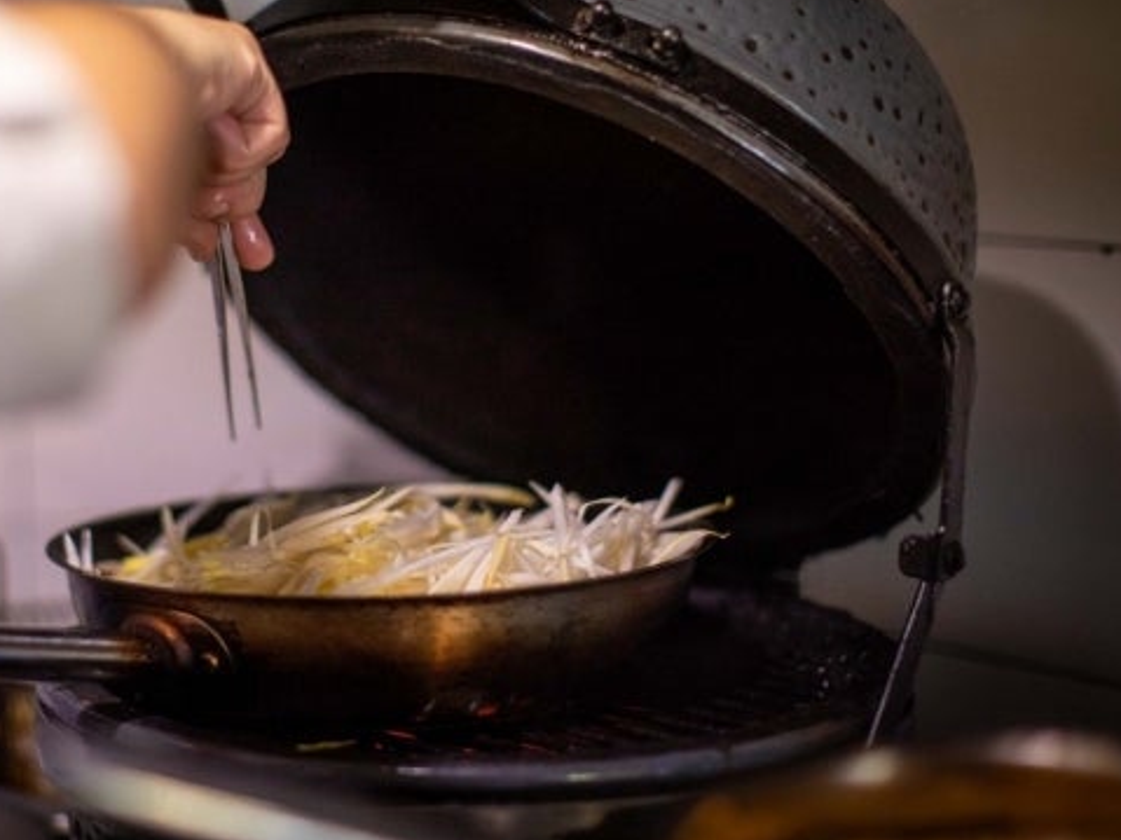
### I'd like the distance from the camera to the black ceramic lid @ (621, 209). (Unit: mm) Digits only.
1247

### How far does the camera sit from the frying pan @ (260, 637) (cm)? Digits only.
104.9

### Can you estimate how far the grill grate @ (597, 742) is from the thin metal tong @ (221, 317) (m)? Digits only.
0.248

